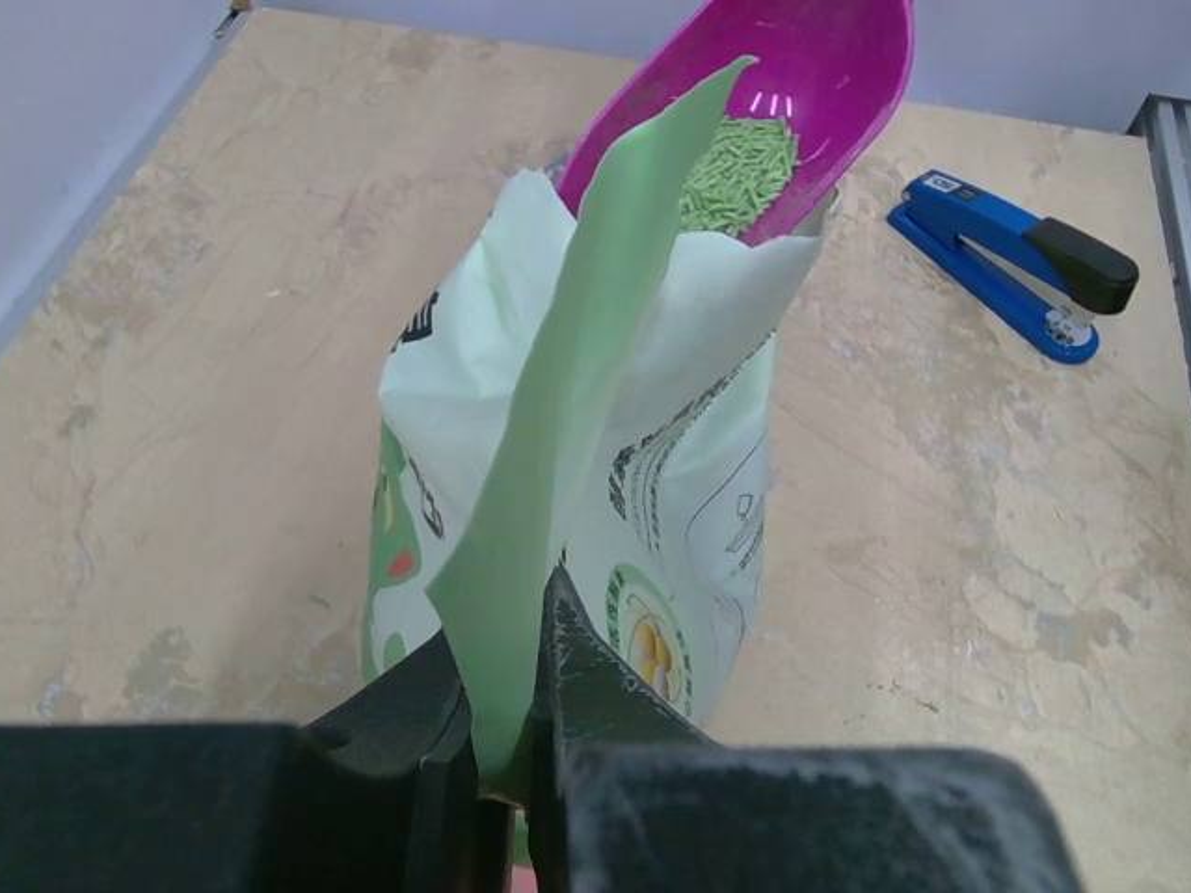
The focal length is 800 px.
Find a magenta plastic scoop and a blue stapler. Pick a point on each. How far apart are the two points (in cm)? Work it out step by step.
Magenta plastic scoop: pixel (830, 45), depth: about 22.6 cm
Blue stapler: pixel (1044, 274), depth: about 46.3 cm
Gap in the image plane: about 20.3 cm
Depth gap = 46.3 - 22.6 = 23.7 cm
Total distance = sqrt(gap in the image plane^2 + depth gap^2) = sqrt(20.3^2 + 23.7^2) = 31.2 cm
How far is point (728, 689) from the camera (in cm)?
38.3
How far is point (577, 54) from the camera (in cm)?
62.8
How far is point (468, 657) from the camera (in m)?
0.093
